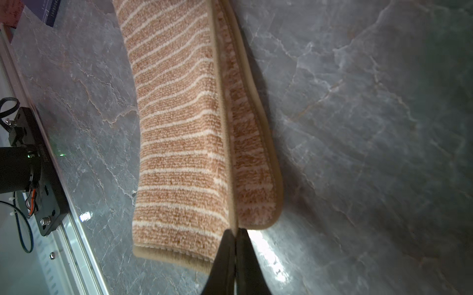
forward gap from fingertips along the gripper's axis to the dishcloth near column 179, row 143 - 3.0 inches
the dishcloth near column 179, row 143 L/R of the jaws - left
